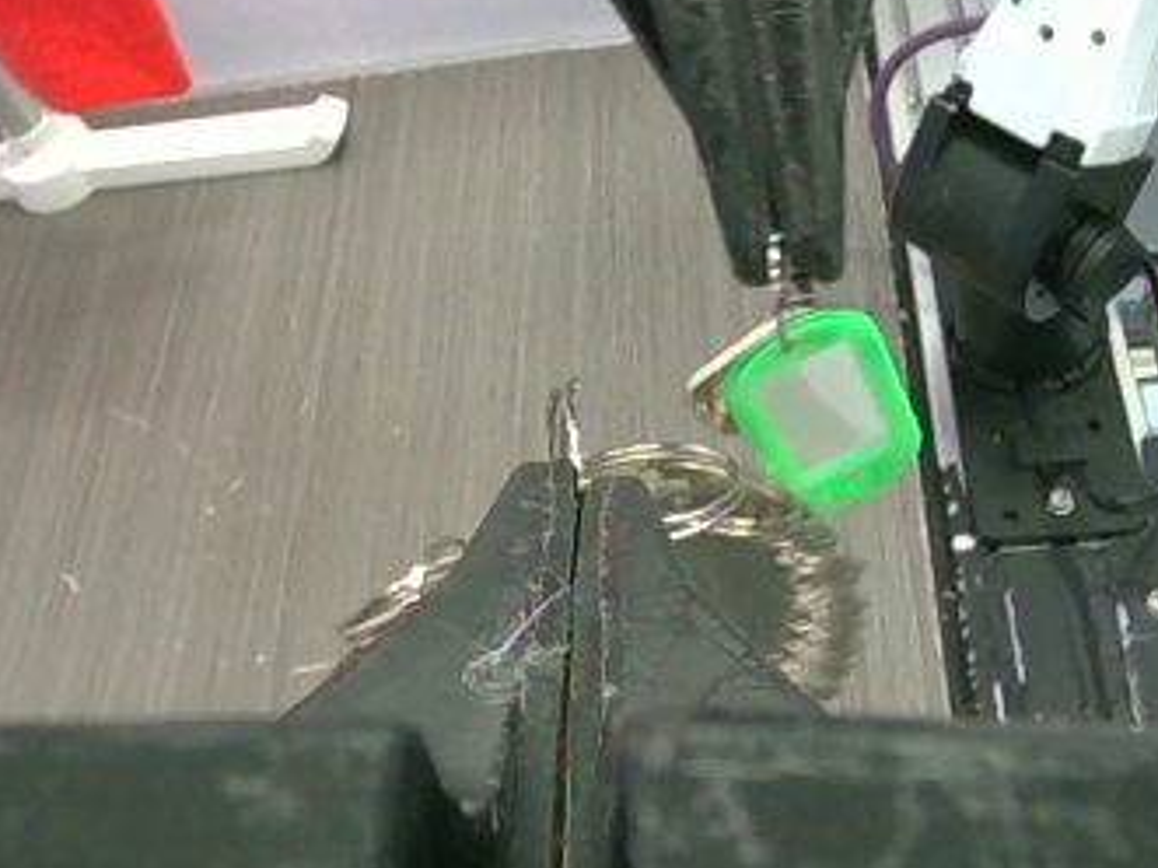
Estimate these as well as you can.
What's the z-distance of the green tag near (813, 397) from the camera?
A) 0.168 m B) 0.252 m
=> A)
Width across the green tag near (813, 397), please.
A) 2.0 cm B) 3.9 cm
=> A)
